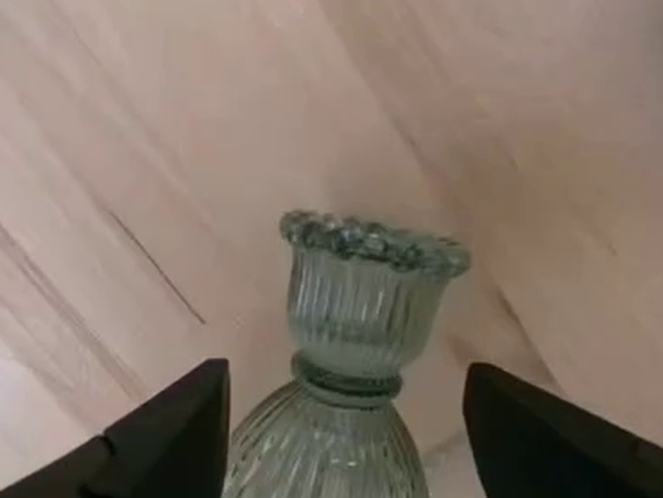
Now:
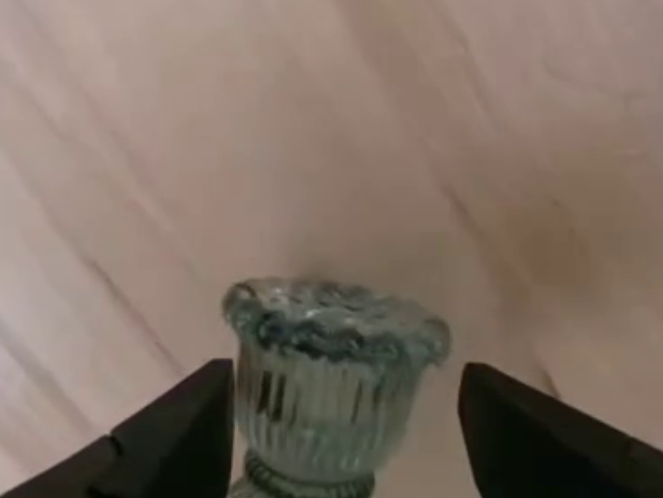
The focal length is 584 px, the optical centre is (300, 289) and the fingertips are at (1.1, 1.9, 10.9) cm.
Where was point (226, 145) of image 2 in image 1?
[221, 107]
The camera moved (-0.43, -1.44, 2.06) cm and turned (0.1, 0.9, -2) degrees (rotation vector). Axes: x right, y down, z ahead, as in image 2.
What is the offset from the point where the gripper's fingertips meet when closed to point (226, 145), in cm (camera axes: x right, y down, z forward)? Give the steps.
In image 1: (221, 107)
Lens distortion: small
Without the rotation = (221, 107) rotated by (-0.1, -0.9, 2) degrees = (218, 105)
Parallax in y = 105 - 145 = -40 px
Pixels from centre = 105 - 289 = -184 px
Depth = (focal length · move down - pixels from centre · move ahead) / parallax = (584 · (-1.44) - (-184) · 2.06) / (-40) = (-840.96 - (-379.04)) / (-40) = -461.92 / (-40) = 11.5 cm
Right of the camera = (x - centre x) · depth / focal length = (226 - 300) · 11.5 / 584 = -1.5 cm
Down from the camera = (y - centre y) · depth / focal length = (145 - 289) · 11.5 / 584 = -2.8 cm
Offset = (right, down, depth) - fingertips = (-1.5, -2.8, 11.5) - (1.1, 1.9, 10.9) = (-2.6, -4.7, 0.6) cm
Would the fingertips close on that exact spot? no
